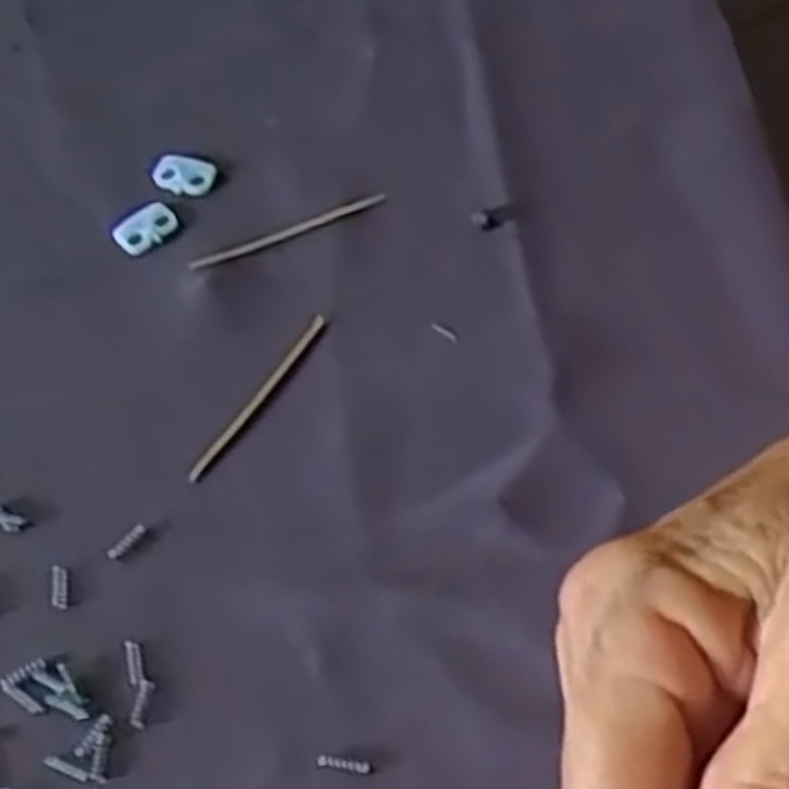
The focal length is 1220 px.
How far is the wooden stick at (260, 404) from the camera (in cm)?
33.8
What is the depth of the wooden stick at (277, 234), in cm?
36.3
